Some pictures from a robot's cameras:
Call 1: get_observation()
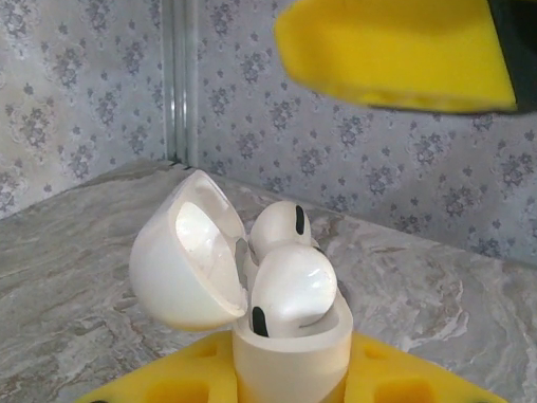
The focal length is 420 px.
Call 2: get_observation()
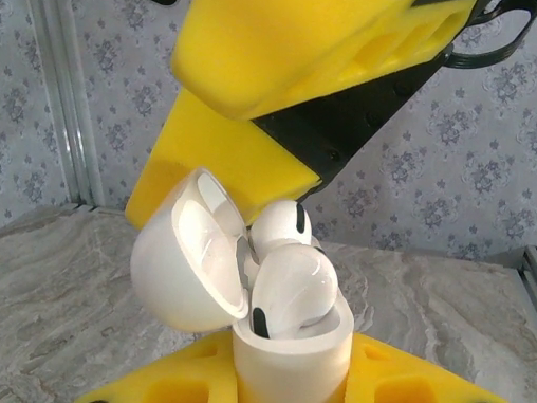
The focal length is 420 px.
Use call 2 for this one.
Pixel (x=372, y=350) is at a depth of 3.1 inches.
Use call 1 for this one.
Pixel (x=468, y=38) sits 3.9 inches from the camera.
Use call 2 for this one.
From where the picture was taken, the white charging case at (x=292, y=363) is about 2.5 inches away.
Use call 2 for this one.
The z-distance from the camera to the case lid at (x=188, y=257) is 2.4 inches.
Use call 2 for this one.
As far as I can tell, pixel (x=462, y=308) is 18.2 inches from the camera.
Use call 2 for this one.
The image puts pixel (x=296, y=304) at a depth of 2.7 inches.
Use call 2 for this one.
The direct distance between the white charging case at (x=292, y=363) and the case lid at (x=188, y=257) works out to 0.9 inches.
